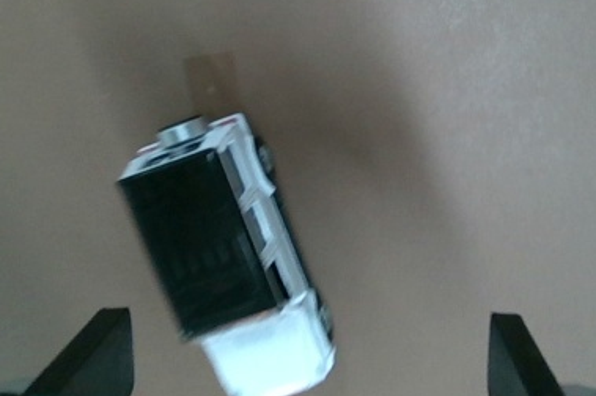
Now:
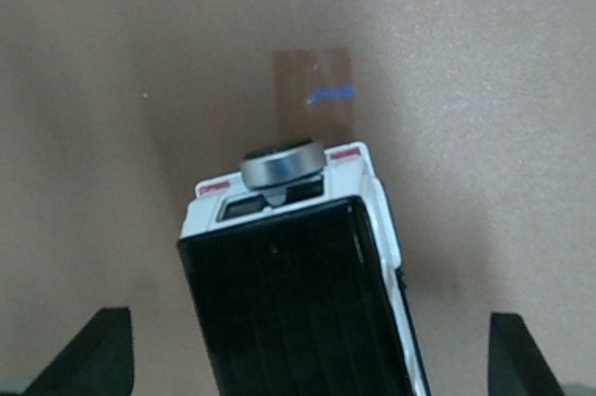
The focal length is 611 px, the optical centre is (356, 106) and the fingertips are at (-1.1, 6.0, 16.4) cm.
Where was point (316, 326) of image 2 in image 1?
[199, 223]
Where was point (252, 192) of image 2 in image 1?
[164, 151]
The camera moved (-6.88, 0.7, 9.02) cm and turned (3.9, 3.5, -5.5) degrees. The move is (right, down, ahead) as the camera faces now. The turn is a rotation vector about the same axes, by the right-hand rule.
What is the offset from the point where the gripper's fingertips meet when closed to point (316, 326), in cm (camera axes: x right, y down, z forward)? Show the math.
Same point in image 1: (199, 223)
Lens distortion: small
Corrected for the turn = (199, 223) rotated by (-3.9, -3.5, 5.5) degrees = (143, 251)
Parallax in x = 143 - 316 = -173 px
Pixels from centre = 143 - 356 = -213 px
Depth = (focal length × move right - pixels from centre × move ahead) / parallax = (611 × (-6.88) - (-213) × 9.02) / (-173) = (-4203.68 - (-1921.26)) / (-173) = -2282.42 / (-173) = 13.2 cm
Right of the camera = (x - centre x) × depth / focal length = (316 - 356) × 13.2 / 611 = -0.9 cm
Down from the camera = (y - centre y) × depth / focal length = (326 - 106) × 13.2 / 611 = 4.8 cm
From the fingertips = (right, down, depth) - fingertips = (-0.9, 4.8, 13.2) - (-1.1, 6.0, 16.4) = (0.2, -1.2, -3.2) cm
Between the fingers? maybe
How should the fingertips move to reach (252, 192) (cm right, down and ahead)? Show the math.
Same point in image 1: (164, 151)
Lens distortion: small
Corrected for the turn = (164, 151) rotated by (-3.9, -3.5, 5.5) degrees = (115, 173)
Parallax in x = 115 - 252 = -137 px
Pixels from centre = 115 - 356 = -241 px
Depth = (focal length × move right - pixels from centre × move ahead) / parallax = (611 × (-6.88) - (-241) × 9.02) / (-137) = (-4203.68 - (-2173.82)) / (-137) = -2029.86 / (-137) = 14.8 cm
Right of the camera = (x - centre x) × depth / focal length = (252 - 356) × 14.8 / 611 = -2.5 cm
Down from the camera = (y - centre y) × depth / focal length = (192 - 106) × 14.8 / 611 = 2.1 cm
From the fingertips = (right, down, depth) - fingertips = (-2.5, 2.1, 14.8) - (-1.1, 6.0, 16.4) = (-1.4, -3.9, -1.6) cm
Between the fingers? no
